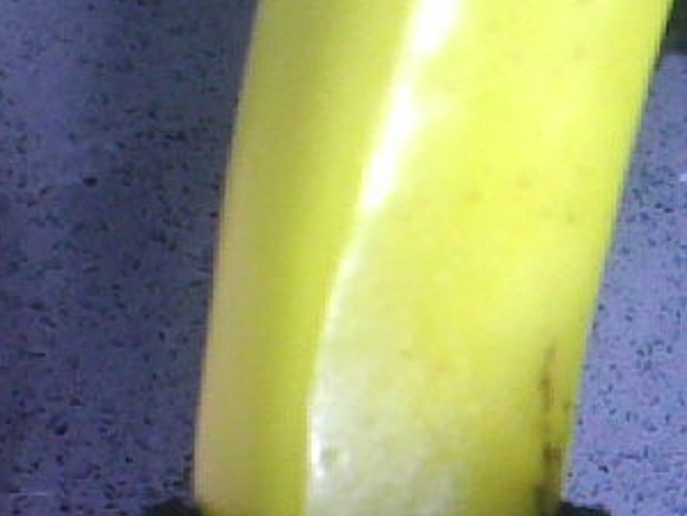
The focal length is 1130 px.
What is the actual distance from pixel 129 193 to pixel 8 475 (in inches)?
2.61

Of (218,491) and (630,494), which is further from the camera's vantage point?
(630,494)

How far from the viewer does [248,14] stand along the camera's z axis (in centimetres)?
26.8

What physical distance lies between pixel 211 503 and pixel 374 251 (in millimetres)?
31

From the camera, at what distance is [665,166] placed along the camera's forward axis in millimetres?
283

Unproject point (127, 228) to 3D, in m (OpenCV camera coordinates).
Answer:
(-0.048, -0.006, 0.253)

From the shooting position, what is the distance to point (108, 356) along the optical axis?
9.75 inches

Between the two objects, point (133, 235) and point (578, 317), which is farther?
point (133, 235)

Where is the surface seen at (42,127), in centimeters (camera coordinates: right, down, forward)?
(-6.6, -2.9, 25.4)

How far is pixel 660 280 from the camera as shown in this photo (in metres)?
0.277

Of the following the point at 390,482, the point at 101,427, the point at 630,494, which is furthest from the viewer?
the point at 630,494

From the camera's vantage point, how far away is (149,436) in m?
0.246

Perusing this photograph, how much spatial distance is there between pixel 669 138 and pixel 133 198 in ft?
0.438

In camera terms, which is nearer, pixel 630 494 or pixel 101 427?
pixel 101 427

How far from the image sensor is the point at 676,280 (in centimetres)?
27.8

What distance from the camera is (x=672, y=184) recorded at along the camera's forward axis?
283 millimetres

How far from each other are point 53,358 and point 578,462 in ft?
0.404

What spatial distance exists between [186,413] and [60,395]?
0.027 m

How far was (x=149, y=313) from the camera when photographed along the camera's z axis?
0.824 ft

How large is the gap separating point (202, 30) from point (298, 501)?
0.586 ft

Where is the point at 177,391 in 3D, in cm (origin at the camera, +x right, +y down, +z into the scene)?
(-3.7, 2.9, 24.9)

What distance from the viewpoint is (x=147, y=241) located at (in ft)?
0.833

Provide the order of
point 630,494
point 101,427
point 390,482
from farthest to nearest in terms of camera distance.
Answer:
point 630,494
point 101,427
point 390,482
